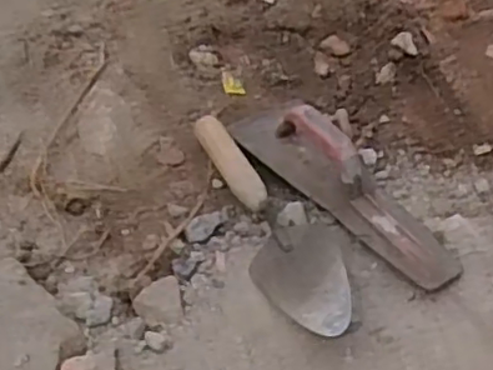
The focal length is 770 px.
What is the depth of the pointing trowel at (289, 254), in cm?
77.2
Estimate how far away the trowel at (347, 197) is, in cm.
79.5
